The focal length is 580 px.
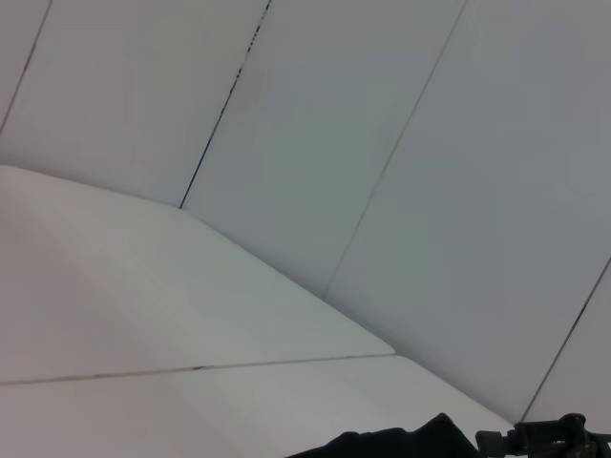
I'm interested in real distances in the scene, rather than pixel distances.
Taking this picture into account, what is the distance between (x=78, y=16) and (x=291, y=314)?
0.570 m

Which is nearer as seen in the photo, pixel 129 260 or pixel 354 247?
pixel 129 260

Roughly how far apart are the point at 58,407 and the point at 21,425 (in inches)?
1.33

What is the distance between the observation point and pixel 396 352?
940 mm

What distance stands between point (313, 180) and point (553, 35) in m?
0.448

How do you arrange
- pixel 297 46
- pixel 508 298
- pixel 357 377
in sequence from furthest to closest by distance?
pixel 297 46
pixel 508 298
pixel 357 377

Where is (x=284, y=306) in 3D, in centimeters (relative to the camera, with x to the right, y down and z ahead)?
(-2.1, 11.1, 86.3)

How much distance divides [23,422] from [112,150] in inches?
29.52

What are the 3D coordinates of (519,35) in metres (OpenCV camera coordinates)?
(0.345, -0.309, 0.920)

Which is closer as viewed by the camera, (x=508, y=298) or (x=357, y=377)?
(x=357, y=377)

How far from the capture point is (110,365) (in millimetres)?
474

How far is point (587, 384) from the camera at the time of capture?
809 mm

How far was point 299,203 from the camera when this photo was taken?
3.519 ft

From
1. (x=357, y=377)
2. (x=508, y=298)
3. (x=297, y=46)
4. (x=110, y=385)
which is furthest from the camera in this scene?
(x=297, y=46)

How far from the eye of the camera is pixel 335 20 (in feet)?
3.540

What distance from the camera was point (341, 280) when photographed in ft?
3.319

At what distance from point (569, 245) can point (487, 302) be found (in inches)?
5.61

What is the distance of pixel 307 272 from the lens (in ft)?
3.432

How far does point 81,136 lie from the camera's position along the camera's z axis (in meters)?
0.995

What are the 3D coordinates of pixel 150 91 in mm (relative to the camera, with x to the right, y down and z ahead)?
(-266, -254, 1048)

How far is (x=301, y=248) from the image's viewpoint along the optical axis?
105.9cm

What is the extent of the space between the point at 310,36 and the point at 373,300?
509 mm
